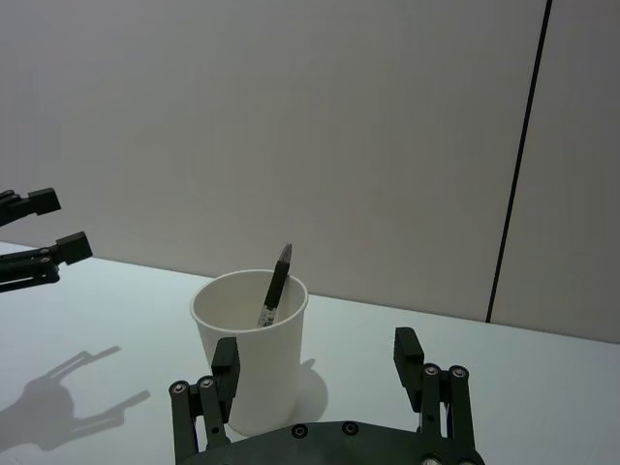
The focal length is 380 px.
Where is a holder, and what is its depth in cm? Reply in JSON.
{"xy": [266, 368], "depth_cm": 27.7}
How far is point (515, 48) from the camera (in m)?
0.343
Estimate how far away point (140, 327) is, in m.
0.443
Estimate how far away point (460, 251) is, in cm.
42.9
